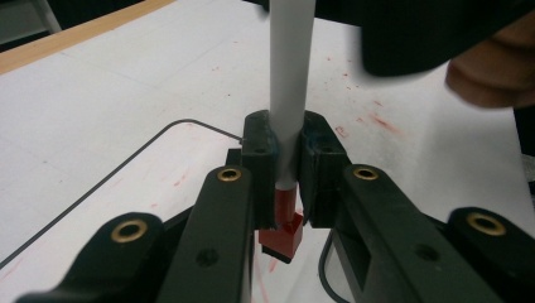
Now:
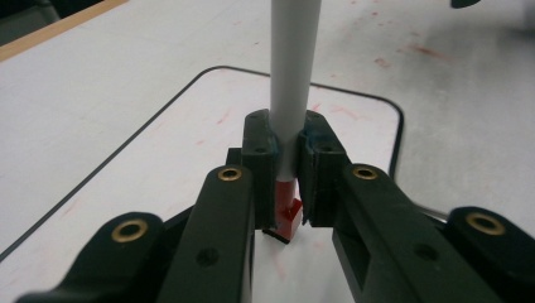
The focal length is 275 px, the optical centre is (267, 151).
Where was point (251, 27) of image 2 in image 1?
[228, 75]
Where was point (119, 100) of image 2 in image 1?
[85, 145]
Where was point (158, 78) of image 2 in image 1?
[128, 125]
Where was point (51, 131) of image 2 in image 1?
[10, 175]
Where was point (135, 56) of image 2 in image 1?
[110, 95]
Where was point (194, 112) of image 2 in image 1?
[155, 170]
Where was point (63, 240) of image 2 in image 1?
out of view
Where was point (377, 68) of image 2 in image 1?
hidden
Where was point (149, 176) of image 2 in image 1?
hidden
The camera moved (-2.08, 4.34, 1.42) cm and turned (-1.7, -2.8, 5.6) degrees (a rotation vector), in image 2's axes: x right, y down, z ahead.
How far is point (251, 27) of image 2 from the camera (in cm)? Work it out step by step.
Match in image 1: (228, 75)
Lens distortion: small
Without the rotation = (228, 75) rotated by (1.7, 2.8, -5.6) degrees = (234, 70)
Parallax in y = 70 − 27 = 43 px
Pixels from centre = 70 − 151 = -81 px
Depth = (focal length × move down − pixels from centre × move ahead) ÷ parallax = (275 × 4.34 − (-81) × 1.42) ÷ 43 = (1193.5 − (-115.02)) ÷ 43 = 1308.52 ÷ 43 = 30.4 cm
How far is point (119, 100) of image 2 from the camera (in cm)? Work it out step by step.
Match in image 1: (85, 145)
Lens distortion: small
Without the rotation = (85, 145) rotated by (1.7, 2.8, -5.6) degrees = (104, 154)
Parallax in y = 154 − 100 = 54 px
Pixels from centre = 154 − 151 = 3 px
Depth = (focal length × move down − pixels from centre × move ahead) ÷ parallax = (275 × 4.34 − 3 × 1.42) ÷ 54 = (1193.5 − 4.26) ÷ 54 = 1189.24 ÷ 54 = 22.0 cm
